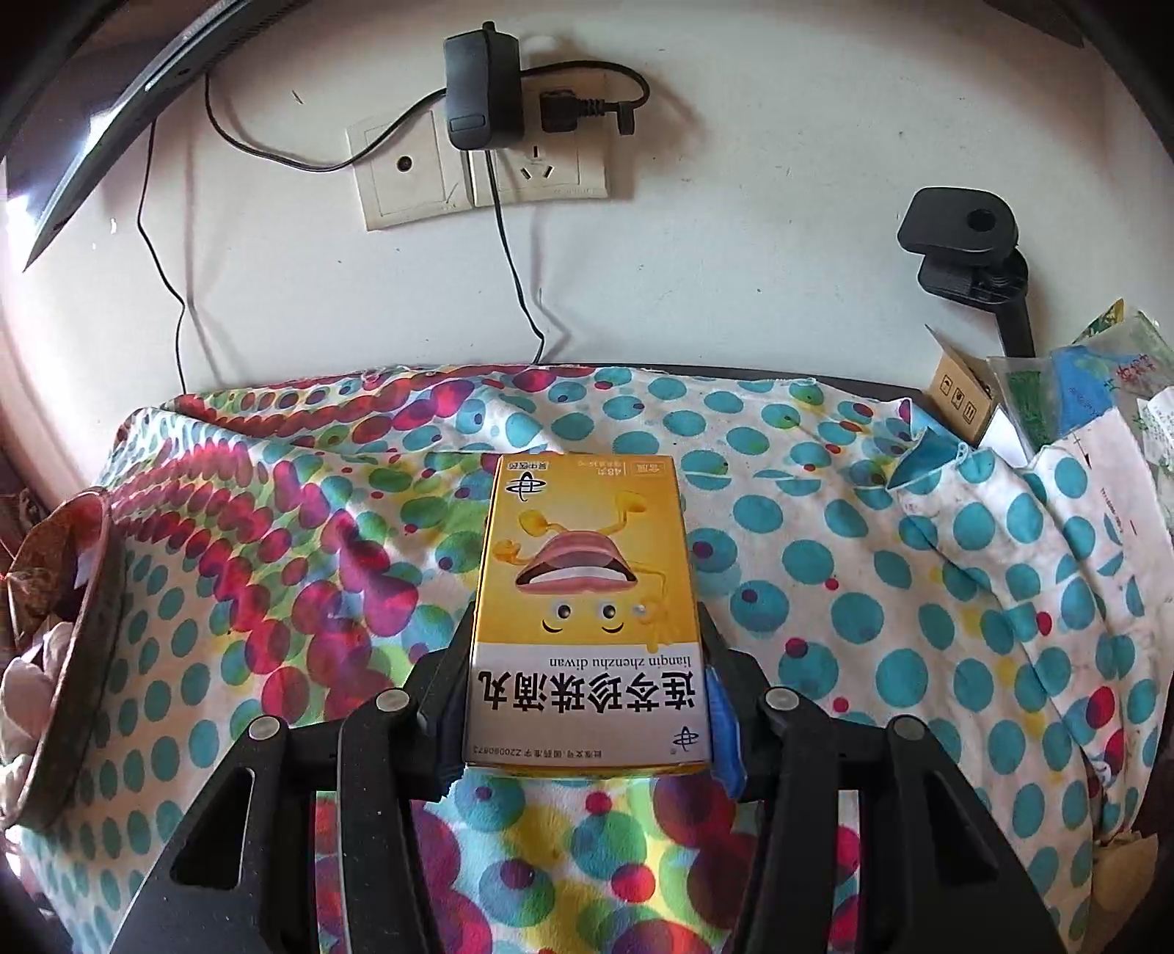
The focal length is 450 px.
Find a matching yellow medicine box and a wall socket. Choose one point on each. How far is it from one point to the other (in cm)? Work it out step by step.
Matching yellow medicine box: at (587, 609), depth ≈ 9.8 cm
Wall socket: at (478, 175), depth ≈ 21.9 cm
Gap across the image ≈ 23.0 cm
Depth gap = 21.9 - 9.8 = 12.1 cm
Total distance = √(gap across the image² + depth gap²) = √(23.0² + 12.1²) = 26.0 cm
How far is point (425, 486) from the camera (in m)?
0.231
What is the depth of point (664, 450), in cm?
23.6
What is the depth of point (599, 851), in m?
0.109
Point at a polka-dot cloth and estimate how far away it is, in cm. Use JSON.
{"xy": [843, 587], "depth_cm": 16.7}
